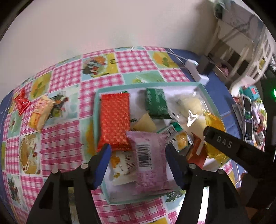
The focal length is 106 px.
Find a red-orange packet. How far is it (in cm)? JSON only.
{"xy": [115, 120], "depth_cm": 18.5}
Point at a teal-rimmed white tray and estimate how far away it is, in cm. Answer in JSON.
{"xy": [96, 110], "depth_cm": 20.4}
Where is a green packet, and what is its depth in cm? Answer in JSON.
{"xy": [157, 103], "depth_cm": 21.8}
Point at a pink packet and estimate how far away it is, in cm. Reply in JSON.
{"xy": [148, 162], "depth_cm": 13.9}
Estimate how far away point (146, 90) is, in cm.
23.4
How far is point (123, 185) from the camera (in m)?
0.161
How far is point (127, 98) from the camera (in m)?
0.210
